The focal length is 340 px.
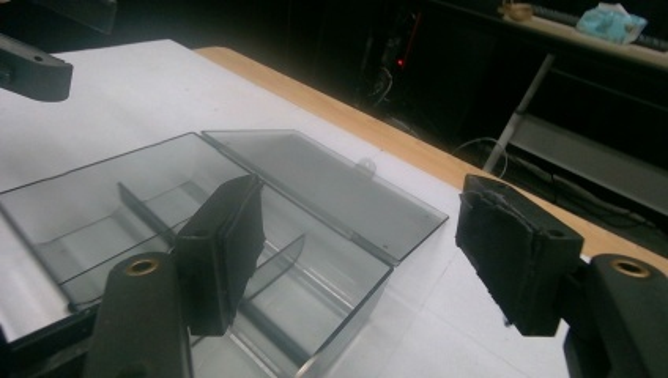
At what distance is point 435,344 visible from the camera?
0.205m

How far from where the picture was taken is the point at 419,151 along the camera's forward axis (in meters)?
0.428

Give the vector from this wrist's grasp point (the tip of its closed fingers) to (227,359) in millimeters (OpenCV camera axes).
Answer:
(-64, 82, 65)

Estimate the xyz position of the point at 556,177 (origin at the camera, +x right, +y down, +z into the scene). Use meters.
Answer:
(1.148, -0.060, 1.747)

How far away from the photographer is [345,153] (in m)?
0.360

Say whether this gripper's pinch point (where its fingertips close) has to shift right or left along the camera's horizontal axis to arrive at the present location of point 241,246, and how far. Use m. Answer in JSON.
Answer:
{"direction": "left", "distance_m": 0.030}

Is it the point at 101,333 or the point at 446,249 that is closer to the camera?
the point at 101,333

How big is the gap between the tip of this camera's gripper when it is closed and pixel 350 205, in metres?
0.182

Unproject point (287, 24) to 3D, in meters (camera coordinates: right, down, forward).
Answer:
(-0.178, -0.641, 1.329)

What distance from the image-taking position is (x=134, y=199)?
9.61 inches

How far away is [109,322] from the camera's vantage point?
52mm

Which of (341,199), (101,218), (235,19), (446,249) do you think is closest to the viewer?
(101,218)

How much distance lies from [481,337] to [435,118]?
163.6cm

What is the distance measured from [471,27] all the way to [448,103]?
0.698 metres

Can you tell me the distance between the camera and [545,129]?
1.409 metres

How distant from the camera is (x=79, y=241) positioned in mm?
217

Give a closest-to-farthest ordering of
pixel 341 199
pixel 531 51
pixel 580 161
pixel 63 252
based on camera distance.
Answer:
pixel 63 252 → pixel 341 199 → pixel 531 51 → pixel 580 161

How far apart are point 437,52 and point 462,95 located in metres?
0.280

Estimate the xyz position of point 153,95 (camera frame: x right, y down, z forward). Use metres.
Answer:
(-0.203, -0.106, 0.385)

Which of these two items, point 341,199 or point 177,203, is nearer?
point 177,203

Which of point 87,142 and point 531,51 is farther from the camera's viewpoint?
point 531,51

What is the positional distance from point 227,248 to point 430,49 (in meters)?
1.847

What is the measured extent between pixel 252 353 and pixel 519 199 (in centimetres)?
15.7

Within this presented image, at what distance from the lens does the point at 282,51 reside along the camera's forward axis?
1.373m

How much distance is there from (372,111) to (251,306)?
181.9 centimetres

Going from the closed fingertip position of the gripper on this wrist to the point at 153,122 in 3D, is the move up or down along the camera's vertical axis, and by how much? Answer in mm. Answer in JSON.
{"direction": "up", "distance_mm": 74}

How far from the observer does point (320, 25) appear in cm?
143.5
